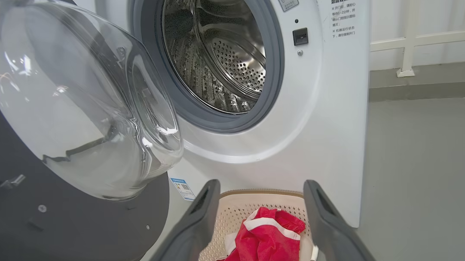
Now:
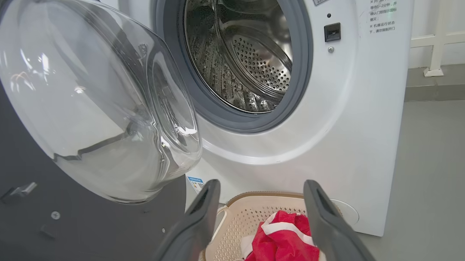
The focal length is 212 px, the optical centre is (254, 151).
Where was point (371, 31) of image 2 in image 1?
[334, 35]
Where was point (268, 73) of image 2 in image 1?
[248, 75]
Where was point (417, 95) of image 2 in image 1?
[391, 95]
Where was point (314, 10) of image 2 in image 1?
[283, 16]
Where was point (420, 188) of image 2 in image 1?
[392, 181]
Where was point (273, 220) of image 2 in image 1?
[255, 217]
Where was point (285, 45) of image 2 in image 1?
[262, 48]
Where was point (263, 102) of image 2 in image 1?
[244, 103]
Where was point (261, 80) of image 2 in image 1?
[242, 81]
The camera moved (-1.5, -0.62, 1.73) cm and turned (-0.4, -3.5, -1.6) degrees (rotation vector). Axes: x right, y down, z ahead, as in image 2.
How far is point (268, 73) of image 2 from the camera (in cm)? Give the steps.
Same point in image 1: (248, 75)
Lens distortion: small
Without the rotation = (248, 75) rotated by (0.4, 3.5, 1.6) degrees = (263, 73)
Shift in x = 263 - 268 = -5 px, too small to triangulate
Estimated depth ~ 72.8 cm
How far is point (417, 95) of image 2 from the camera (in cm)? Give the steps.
Same point in image 1: (391, 95)
Lens distortion: small
Without the rotation = (391, 95) rotated by (0.4, 3.5, 1.6) degrees = (412, 95)
Shift in x = 412 - 417 = -5 px, too small to triangulate
Estimated depth ~ 86.7 cm
